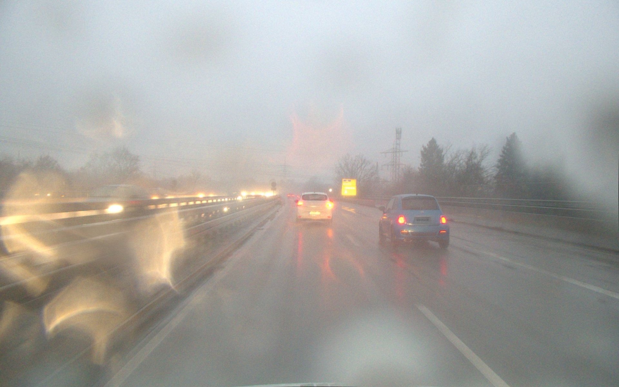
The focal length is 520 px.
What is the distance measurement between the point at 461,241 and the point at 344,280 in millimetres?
5650

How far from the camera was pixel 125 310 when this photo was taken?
6.18 meters

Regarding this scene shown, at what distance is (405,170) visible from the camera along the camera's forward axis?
13903mm

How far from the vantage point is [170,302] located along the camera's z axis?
6.87 meters

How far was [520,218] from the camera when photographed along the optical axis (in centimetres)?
2184

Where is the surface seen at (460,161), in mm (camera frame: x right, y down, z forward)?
(3856, -739, 13741)

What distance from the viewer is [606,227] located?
615 inches

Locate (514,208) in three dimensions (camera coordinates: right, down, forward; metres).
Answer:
(10.38, 0.89, 27.06)

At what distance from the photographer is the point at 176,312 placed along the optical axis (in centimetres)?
645

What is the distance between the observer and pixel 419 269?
44.6 ft

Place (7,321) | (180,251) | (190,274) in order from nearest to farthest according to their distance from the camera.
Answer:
(7,321)
(190,274)
(180,251)

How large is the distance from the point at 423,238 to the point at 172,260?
21.2 ft

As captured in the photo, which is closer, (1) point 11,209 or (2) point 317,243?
(1) point 11,209

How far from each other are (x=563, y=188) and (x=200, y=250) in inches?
638

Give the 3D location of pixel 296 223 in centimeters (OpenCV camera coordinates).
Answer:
(-80, 144, 2329)

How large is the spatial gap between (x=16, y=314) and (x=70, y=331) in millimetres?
941

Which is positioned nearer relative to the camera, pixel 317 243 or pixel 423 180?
pixel 423 180

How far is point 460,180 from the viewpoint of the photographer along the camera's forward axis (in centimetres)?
1383

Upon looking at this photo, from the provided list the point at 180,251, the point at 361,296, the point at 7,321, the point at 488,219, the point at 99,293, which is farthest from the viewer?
the point at 488,219

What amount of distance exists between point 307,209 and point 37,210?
52.7 feet

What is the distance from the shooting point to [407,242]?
13.7 meters

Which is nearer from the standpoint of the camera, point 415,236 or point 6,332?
point 6,332

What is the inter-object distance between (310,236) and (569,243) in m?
10.6
